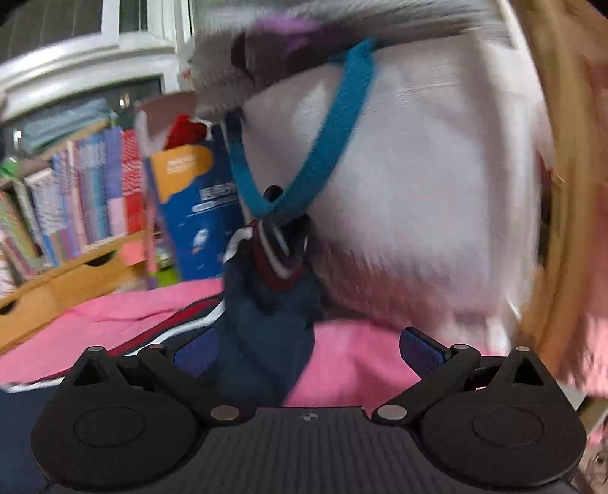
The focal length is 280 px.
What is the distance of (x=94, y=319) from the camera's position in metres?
0.347

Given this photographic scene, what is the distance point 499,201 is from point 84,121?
711 millimetres

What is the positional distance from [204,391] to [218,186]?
0.921ft

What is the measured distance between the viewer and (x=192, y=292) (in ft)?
0.994

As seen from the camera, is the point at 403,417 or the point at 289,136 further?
the point at 289,136

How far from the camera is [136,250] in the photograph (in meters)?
0.407

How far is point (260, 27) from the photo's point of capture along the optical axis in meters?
0.125

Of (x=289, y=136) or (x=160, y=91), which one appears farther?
(x=160, y=91)

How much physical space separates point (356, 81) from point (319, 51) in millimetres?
35

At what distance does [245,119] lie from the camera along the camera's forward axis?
0.206 meters

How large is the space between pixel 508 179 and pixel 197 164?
29.4 centimetres

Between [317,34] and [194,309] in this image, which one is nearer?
[317,34]

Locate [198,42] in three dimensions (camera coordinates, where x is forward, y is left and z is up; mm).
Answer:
(175, 95, 188)

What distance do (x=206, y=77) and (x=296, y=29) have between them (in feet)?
0.381

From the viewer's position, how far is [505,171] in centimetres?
11.8

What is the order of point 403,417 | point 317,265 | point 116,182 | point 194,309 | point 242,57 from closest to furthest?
point 403,417 < point 242,57 < point 317,265 < point 194,309 < point 116,182

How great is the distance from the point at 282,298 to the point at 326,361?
0.185 ft

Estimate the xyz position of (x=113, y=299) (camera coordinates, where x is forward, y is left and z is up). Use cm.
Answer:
(37.4, 31.5, -5.9)

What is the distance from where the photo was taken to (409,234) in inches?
5.80

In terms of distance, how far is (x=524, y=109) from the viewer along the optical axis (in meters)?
0.105

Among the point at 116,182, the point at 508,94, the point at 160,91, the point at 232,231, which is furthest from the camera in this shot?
the point at 160,91

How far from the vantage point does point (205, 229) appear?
1.017ft

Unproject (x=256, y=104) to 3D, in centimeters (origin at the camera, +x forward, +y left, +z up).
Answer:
(18.6, 4.0, 11.7)
